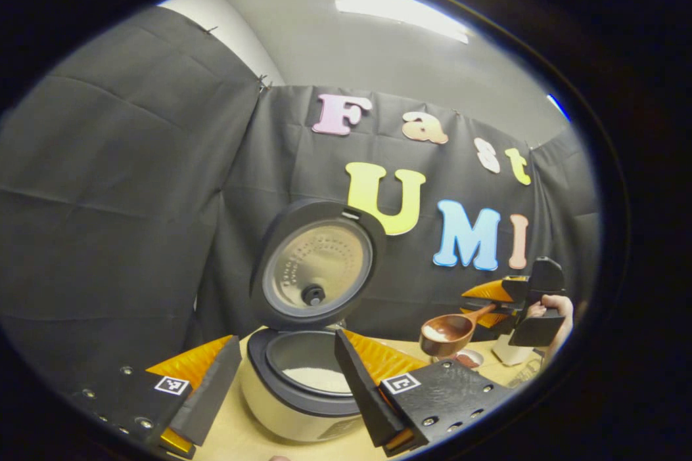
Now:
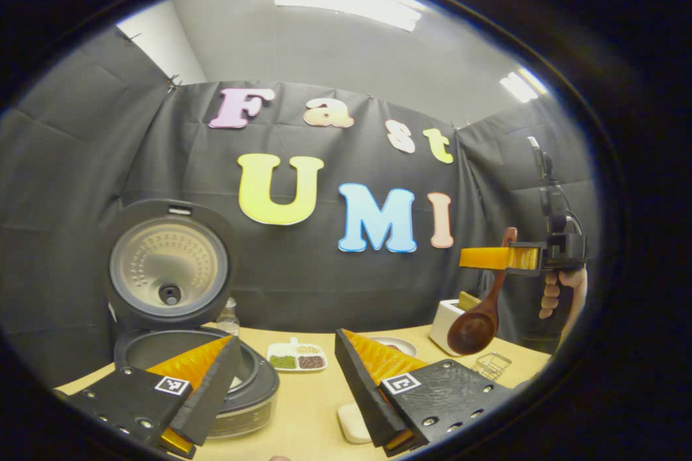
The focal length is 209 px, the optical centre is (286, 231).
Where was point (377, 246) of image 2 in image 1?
[466, 263]
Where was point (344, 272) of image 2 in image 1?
[435, 286]
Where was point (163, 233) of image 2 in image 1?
[326, 235]
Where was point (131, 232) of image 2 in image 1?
[300, 230]
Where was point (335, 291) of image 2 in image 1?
[423, 303]
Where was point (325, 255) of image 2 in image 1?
[421, 267]
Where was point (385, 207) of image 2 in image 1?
[476, 226]
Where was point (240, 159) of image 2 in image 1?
[348, 167]
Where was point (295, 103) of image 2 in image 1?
[391, 114]
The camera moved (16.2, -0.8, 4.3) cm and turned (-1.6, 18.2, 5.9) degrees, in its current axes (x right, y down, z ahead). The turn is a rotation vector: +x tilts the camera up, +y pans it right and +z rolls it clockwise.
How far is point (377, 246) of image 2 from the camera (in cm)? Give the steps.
Match in image 1: (466, 263)
Lens distortion: too large to triangulate
Depth by eye ≈ 84.2 cm
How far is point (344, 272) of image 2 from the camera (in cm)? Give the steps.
Match in image 1: (435, 286)
Lens distortion: too large to triangulate
Depth by eye ≈ 83.9 cm
